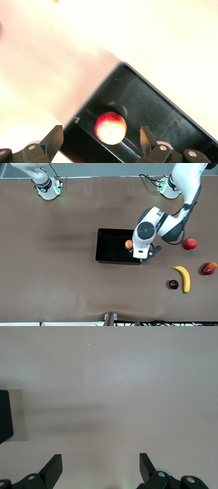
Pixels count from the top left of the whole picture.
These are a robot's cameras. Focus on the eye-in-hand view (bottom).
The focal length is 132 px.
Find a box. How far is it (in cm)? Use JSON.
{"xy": [5, 414], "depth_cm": 56.7}
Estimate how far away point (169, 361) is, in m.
0.583
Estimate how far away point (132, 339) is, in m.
0.567
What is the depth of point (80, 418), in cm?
62.5
